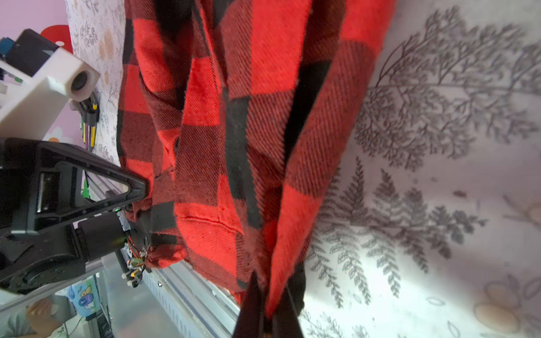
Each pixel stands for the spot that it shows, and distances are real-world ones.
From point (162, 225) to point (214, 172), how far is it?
101 mm

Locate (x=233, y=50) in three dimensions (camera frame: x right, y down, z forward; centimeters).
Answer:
(-1.8, -5.3, 10.2)

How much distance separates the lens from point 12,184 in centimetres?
14.7

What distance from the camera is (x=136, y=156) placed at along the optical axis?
19.8cm

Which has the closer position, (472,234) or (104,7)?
(472,234)

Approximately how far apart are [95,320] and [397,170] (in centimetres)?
144.5

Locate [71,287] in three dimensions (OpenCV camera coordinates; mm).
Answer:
(-650, 362, 727)

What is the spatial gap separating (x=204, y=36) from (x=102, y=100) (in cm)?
35.4

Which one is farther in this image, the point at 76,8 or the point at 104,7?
the point at 76,8

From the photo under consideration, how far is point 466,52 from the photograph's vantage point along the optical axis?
79 millimetres

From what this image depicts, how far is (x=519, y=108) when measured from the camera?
0.074 meters

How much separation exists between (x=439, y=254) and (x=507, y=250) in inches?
0.85

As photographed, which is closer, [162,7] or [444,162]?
[444,162]

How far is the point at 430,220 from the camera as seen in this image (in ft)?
0.323

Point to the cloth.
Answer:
[263, 120]

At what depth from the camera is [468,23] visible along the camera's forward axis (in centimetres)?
7.7

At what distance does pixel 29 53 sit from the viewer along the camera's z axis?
0.151 meters

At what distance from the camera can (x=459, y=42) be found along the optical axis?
0.262ft
